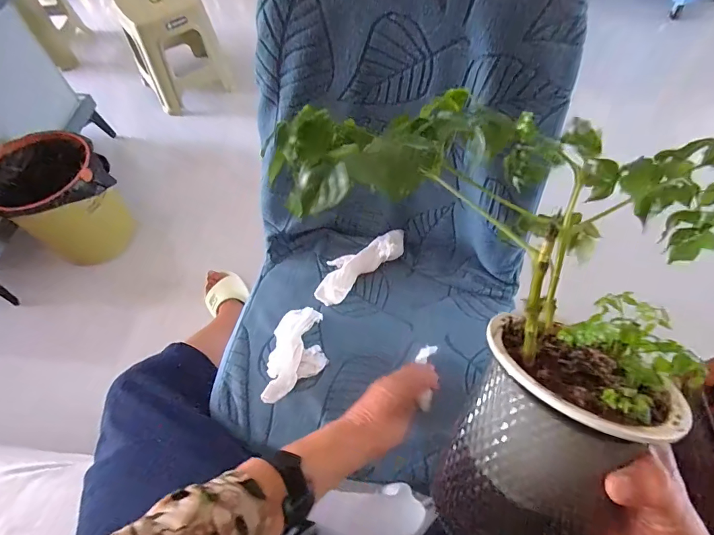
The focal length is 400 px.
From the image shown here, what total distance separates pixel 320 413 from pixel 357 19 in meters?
0.455

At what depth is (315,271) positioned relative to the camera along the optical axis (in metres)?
0.627

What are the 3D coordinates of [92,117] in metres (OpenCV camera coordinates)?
(-0.867, -0.492, 1.300)

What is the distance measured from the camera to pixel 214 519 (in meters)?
0.294

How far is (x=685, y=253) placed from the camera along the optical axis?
0.335 meters

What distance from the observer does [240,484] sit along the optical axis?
1.057 feet

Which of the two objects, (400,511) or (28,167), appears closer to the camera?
(400,511)

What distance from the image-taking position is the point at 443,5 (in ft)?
1.262

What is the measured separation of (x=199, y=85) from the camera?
1.517 meters

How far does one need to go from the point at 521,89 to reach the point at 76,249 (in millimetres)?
1202

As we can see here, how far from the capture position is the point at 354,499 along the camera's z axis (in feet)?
1.351

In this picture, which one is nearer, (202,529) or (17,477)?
(202,529)

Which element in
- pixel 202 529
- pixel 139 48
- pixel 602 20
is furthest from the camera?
pixel 602 20

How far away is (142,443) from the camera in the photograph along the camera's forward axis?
473 millimetres

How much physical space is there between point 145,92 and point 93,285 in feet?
4.043

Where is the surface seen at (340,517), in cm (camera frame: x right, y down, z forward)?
(-1.6, 25.5, 40.2)

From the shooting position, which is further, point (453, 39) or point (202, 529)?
point (453, 39)

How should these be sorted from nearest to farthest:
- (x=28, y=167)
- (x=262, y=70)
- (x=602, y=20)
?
(x=262, y=70)
(x=28, y=167)
(x=602, y=20)

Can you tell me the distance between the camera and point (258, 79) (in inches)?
18.41

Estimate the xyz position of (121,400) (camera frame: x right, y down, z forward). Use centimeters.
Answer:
(-29.9, 17.0, 50.3)

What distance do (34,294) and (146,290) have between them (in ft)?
1.527

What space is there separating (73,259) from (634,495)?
136.8 centimetres

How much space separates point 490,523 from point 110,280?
153.8 cm
